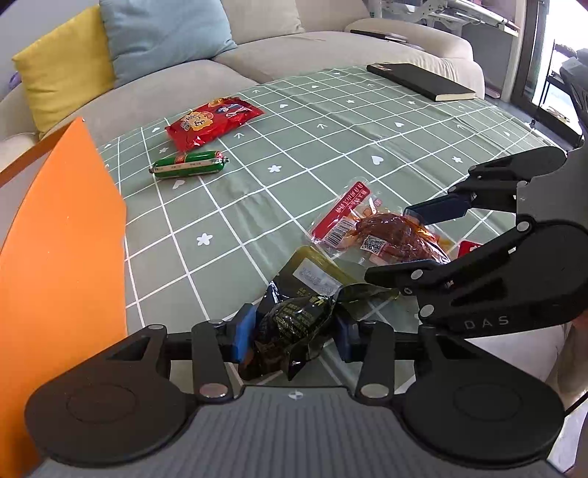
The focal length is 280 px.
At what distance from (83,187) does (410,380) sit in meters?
0.262

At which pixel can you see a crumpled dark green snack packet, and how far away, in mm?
(294, 316), 126 mm

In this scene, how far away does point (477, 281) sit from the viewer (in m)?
0.100

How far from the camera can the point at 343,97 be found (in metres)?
0.395

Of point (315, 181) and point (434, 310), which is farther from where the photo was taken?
point (315, 181)

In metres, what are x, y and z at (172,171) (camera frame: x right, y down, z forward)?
(-0.132, -0.080, 0.268)

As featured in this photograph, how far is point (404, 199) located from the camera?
232 mm

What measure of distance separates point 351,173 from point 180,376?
8.96 inches

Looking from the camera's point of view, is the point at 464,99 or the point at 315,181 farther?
the point at 464,99

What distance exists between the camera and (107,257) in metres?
0.175

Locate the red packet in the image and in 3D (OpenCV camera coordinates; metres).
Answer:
(390, 232), at (0.067, -0.009, 0.185)

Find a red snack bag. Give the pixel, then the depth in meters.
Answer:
[213,121], 0.315 meters

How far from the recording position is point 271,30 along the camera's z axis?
842mm

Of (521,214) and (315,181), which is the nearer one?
(521,214)

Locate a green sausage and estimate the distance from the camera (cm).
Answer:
(189, 164), 26.3 cm

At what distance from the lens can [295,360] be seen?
0.125 m

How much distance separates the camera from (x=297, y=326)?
0.404 feet

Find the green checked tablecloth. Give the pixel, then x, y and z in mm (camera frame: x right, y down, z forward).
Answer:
(331, 147), at (40, -109, 292)

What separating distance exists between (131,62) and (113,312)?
0.918 m

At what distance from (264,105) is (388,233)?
0.316m

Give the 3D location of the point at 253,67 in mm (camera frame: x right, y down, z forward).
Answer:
(-108, -453, 589)

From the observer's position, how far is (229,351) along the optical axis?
9.4 centimetres

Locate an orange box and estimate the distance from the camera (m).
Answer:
(63, 257), 0.113 m
